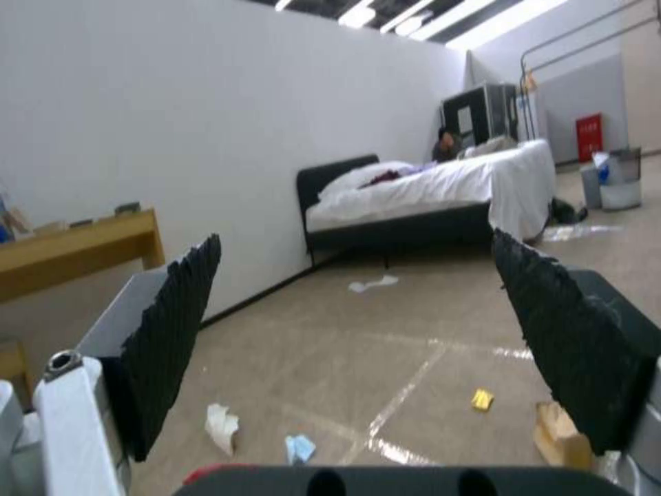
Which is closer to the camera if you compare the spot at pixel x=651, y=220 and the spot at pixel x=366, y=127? spot at pixel x=651, y=220
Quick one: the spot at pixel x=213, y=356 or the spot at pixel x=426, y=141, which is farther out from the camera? spot at pixel x=426, y=141
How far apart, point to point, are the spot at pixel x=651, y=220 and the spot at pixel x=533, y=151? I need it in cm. 83
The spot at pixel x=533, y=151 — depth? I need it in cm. 273
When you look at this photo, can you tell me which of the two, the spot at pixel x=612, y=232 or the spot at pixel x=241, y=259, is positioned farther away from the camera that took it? spot at pixel x=241, y=259
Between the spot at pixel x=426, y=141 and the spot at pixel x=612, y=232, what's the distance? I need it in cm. 345
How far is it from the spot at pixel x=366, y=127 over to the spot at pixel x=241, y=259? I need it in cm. 224
